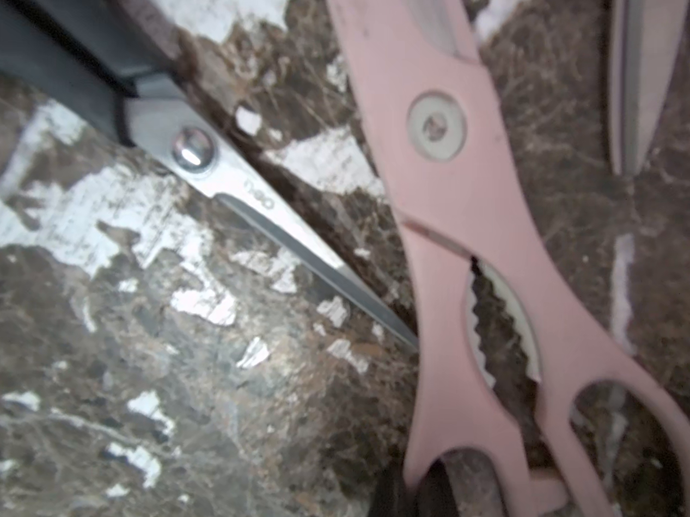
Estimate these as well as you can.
Query: What's the length of the vector from the spot at (677,148) to the spot at (234,492) in meters?
Result: 0.133
Query: Checking: how far is the spot at (606,194) from the spot at (181,305) in meters?
Result: 0.101
Query: Checking: how far is the spot at (306,266) from the spot at (11,150) in meters?
Result: 0.066
Query: Estimate the camera's range to the spot at (306,266). In meters, please.
Result: 0.087
Query: Tell me how far into the scene the spot at (677,148) sits, measured from the camera. In meters, please.
Result: 0.072
